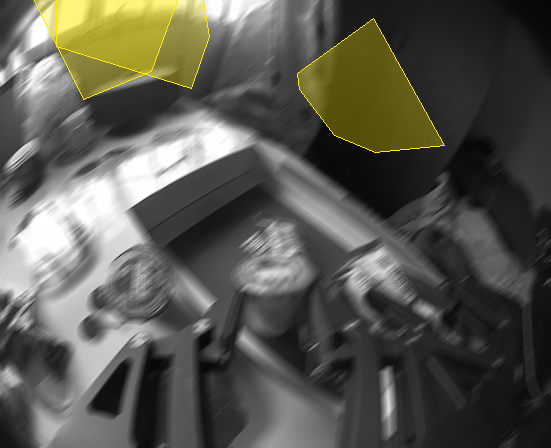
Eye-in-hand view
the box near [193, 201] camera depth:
19.3 centimetres
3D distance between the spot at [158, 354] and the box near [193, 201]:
15.4 centimetres
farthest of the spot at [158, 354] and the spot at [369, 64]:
the spot at [369, 64]
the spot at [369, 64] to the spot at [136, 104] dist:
79.2 centimetres
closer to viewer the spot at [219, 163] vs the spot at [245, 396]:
the spot at [245, 396]
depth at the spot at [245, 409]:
10.0 centimetres
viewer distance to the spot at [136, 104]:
27.5 centimetres
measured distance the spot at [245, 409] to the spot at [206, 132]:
33.3 centimetres
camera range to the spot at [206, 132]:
28.4 centimetres
